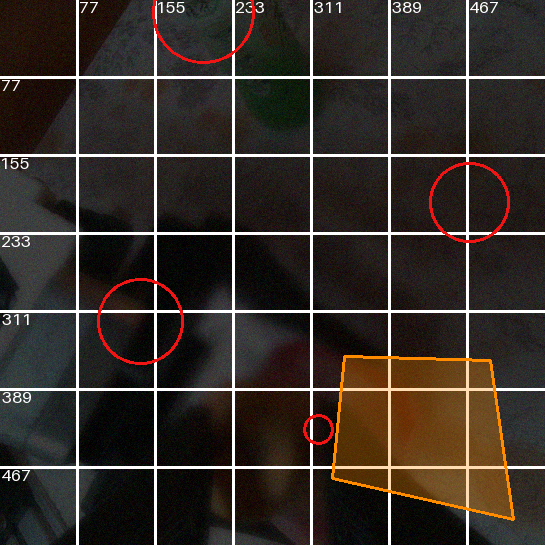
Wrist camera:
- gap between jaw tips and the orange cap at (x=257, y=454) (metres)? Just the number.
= 0.007
